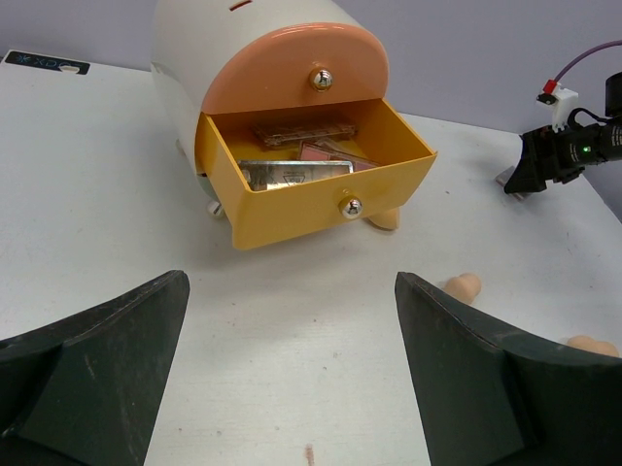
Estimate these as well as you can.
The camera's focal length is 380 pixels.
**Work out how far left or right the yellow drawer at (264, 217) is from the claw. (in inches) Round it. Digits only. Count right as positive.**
-1

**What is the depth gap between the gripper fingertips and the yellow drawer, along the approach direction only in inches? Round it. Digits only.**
6

